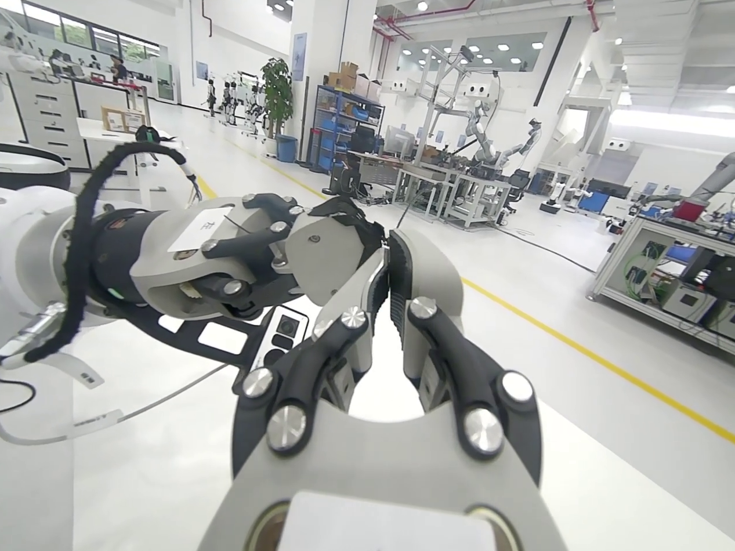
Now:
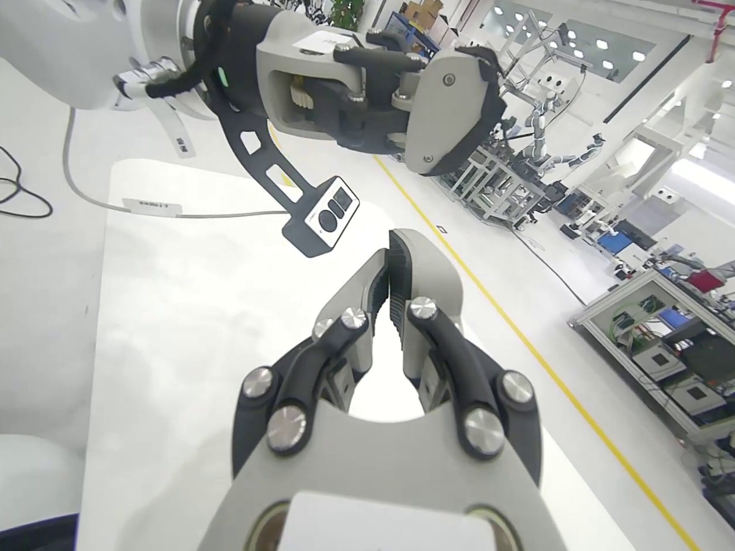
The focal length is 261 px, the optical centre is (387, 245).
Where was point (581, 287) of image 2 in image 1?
[583, 256]
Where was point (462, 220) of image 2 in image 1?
[446, 236]
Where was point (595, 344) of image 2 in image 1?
[621, 308]
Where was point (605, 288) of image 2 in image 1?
[605, 249]
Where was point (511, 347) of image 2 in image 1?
[543, 345]
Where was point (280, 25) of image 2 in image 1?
[153, 235]
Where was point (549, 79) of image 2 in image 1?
[472, 89]
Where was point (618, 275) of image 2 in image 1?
[611, 230]
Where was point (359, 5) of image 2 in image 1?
[288, 90]
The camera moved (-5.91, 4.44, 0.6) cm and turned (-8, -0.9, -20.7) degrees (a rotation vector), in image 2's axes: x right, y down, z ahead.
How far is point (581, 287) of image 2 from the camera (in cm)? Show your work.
In image 1: (583, 256)
Lens distortion: small
With the camera's turn undone = (583, 256) rotated by (8, 0.9, 20.7) degrees = (576, 289)
Disparity in x = 576 - 581 = -5 px, too small to triangulate
Estimated depth: about 401.1 cm
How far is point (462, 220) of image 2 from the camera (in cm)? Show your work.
In image 1: (446, 236)
Lens distortion: small
With the camera's turn undone = (446, 236) rotated by (8, 0.9, 20.7) degrees = (457, 222)
Disparity in x = 457 - 462 = -5 px, too small to triangulate
Estimated depth: about 348.6 cm
